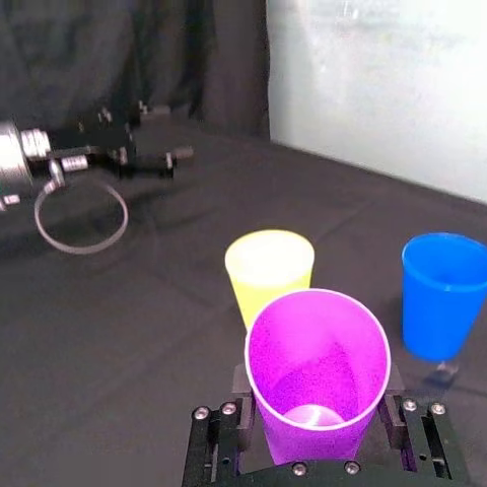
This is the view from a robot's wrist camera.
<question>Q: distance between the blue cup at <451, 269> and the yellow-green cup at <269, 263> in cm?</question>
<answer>around 14.4 cm</answer>
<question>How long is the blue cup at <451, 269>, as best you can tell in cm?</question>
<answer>around 9.6 cm</answer>
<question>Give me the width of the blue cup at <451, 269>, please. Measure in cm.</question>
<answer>around 5.5 cm</answer>
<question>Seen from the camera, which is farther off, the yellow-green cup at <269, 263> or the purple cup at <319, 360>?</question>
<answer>the yellow-green cup</answer>
